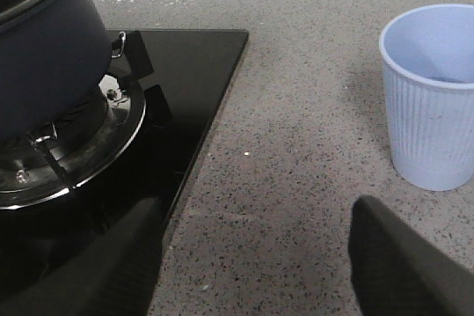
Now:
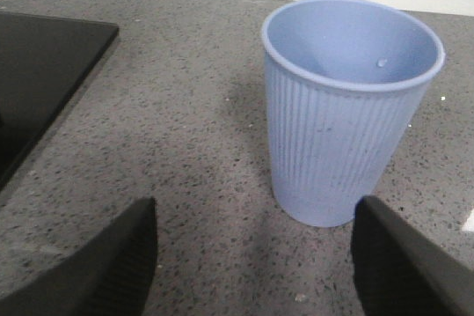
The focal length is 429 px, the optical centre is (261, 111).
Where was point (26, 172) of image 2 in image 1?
[205, 154]
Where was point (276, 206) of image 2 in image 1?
[397, 175]
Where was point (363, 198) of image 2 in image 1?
on the gripper
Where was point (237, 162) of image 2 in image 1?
[360, 140]
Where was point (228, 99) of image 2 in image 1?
[346, 87]
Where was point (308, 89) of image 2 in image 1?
[420, 89]
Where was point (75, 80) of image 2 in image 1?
[225, 81]
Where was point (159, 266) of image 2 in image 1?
[311, 219]
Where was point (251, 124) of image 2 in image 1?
[368, 108]
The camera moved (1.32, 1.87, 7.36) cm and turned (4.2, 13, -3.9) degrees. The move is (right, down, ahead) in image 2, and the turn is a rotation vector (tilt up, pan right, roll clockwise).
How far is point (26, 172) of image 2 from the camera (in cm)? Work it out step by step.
In image 1: (205, 154)
Lens distortion: small
Without the rotation = (205, 154) rotated by (-4.2, -13, 3.9) degrees = (96, 182)
Disparity in x = 96 - 26 = 70 px
Pixels from centre = 96 - 261 = -165 px
Depth = (focal length × move right - pixels from centre × move ahead) / disparity = (429 × 1.32 - (-165) × 7.36) / 70 = (566.28 - (-1214.4)) / 70 = 1780.68 / 70 = 25.4 cm
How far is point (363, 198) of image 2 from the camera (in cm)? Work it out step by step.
In image 1: it moves with the camera, so can't triangulate
Depth by eye ≈ 11.2 cm
